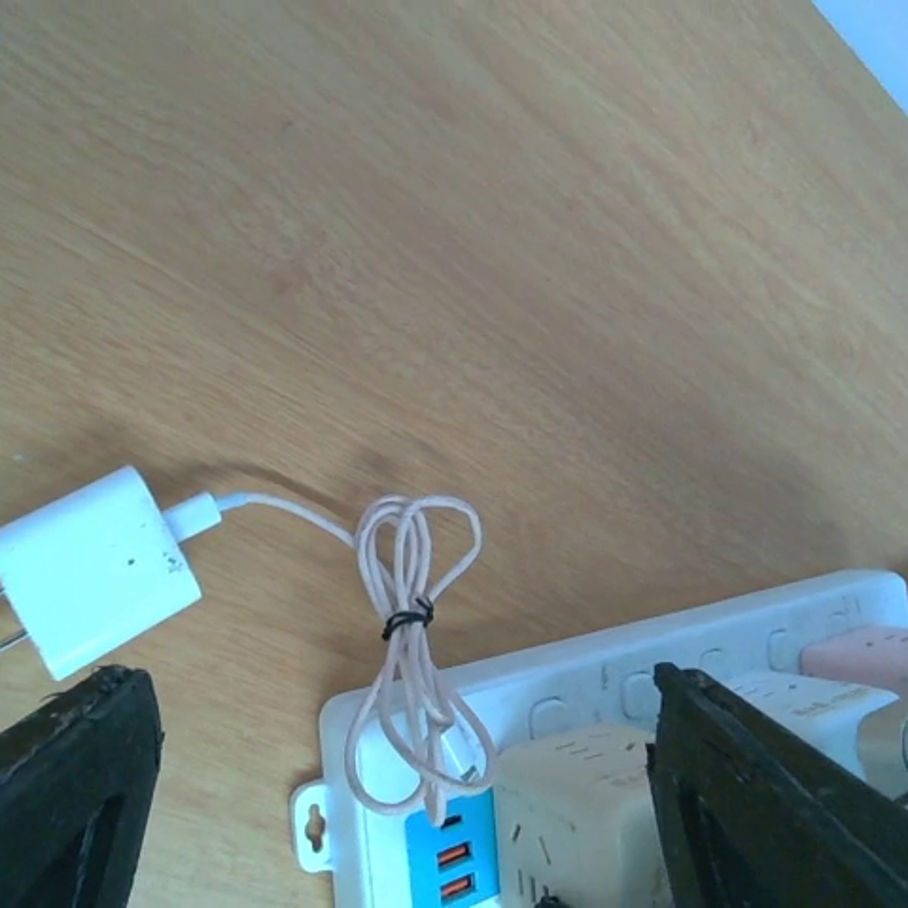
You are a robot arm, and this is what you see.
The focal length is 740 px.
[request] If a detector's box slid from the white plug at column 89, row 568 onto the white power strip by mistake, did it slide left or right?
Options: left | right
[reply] right
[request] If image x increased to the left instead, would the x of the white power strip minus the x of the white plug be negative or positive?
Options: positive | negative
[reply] negative
